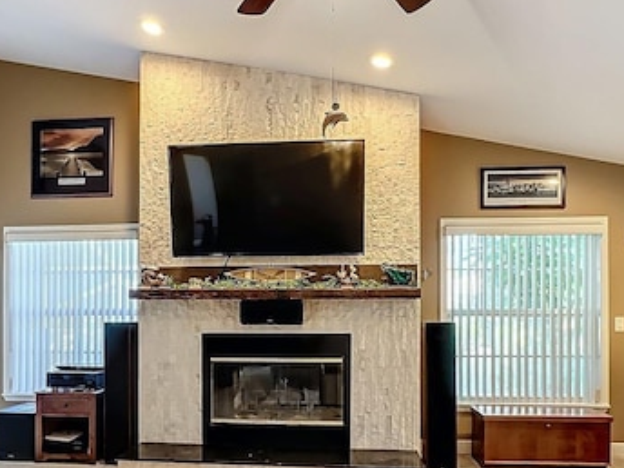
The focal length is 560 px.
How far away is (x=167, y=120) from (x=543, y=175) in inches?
131

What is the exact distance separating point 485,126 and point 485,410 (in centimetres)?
243

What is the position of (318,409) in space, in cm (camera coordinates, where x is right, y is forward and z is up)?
(5, 442, -144)

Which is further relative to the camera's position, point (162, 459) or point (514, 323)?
point (514, 323)

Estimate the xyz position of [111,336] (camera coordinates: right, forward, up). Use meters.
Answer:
(-1.70, 4.62, -0.88)

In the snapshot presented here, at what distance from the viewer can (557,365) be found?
4997 mm

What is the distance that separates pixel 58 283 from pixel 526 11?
180 inches

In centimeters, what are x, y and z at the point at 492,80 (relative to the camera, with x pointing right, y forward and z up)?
(127, 420, 105)

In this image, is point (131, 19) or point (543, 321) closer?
point (131, 19)

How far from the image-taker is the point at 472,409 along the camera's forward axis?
15.9 ft

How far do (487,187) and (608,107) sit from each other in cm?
125

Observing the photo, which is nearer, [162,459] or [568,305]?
[162,459]

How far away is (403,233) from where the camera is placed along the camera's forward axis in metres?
4.50

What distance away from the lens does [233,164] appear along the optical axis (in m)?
4.57

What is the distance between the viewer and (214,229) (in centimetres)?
452

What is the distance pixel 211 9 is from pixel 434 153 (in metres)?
2.41

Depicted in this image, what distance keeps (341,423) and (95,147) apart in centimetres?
355

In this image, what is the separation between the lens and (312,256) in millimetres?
4501

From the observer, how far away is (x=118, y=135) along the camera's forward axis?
557cm

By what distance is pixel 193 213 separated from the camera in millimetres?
4563

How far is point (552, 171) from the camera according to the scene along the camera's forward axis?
5242 millimetres
